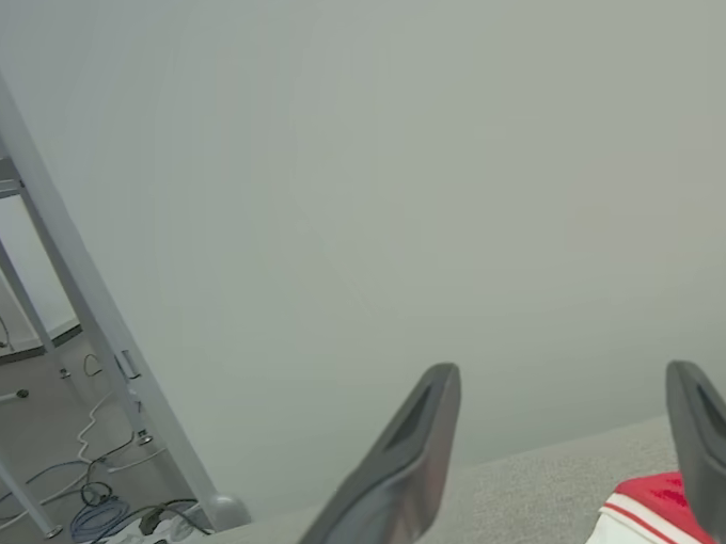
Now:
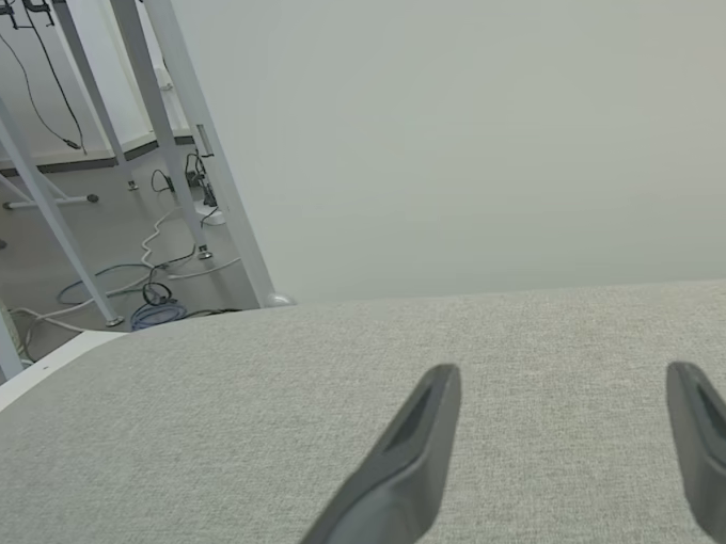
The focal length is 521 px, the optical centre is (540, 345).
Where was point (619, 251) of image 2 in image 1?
[551, 391]
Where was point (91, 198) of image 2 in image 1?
[21, 394]
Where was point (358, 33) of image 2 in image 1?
[269, 248]
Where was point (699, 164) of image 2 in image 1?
[606, 305]
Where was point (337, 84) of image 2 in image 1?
[256, 294]
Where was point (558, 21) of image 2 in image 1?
[453, 211]
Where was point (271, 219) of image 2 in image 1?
[204, 424]
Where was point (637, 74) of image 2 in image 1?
[533, 242]
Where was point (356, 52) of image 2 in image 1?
[269, 265]
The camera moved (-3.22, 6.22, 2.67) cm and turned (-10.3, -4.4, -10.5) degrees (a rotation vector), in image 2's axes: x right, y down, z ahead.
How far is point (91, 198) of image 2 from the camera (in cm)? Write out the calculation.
In image 1: (21, 394)
Lens distortion: too large to triangulate
Estimated depth: about 190.5 cm
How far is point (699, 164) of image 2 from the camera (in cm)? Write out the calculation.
In image 1: (606, 305)
Lens distortion: small
Without the rotation = (606, 305) rotated by (10.3, 4.4, 10.5) degrees = (665, 225)
Shift in y = 225 - 164 = 61 px
Pixels from centre = 225 - 345 = -120 px
Depth = (focal length * move down - pixels from centre * move ahead) / shift = (521 * 6.22 - (-120) * 2.67) / 61 = (3240.62 - (-320.4)) / 61 = 3561.02 / 61 = 58.4 cm
